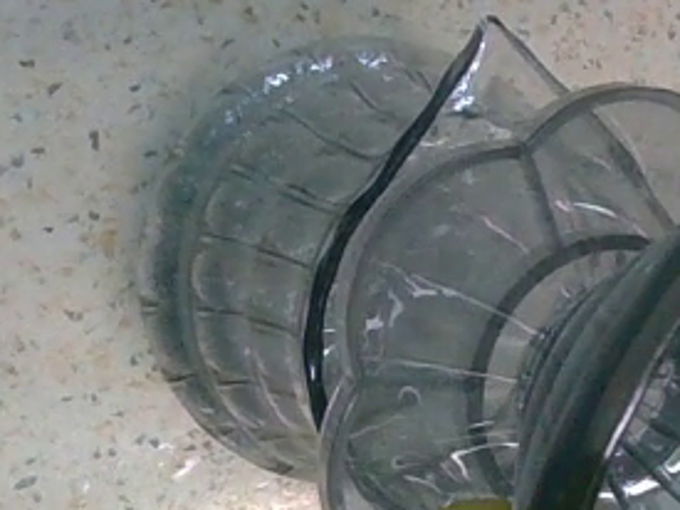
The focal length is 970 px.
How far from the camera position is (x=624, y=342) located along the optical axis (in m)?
0.07

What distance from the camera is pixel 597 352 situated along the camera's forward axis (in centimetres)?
7.5

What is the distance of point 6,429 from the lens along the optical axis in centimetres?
24.2

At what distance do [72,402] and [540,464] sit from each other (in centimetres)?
18.8

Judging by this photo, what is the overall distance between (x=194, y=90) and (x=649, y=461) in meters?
0.14

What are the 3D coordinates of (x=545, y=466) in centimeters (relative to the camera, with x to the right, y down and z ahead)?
(1.6, 1.7, 7.5)

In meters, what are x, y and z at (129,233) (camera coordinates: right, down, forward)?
(-0.049, -0.005, 0.243)

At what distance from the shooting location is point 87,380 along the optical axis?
9.66 inches

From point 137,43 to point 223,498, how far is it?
11.6 cm

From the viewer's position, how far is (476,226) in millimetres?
144

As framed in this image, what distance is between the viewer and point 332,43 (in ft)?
0.82

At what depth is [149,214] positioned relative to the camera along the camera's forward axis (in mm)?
243

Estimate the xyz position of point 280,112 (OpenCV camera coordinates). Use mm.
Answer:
(-14, -35, 243)

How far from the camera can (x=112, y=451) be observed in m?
0.25

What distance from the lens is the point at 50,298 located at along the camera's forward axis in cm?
24.0
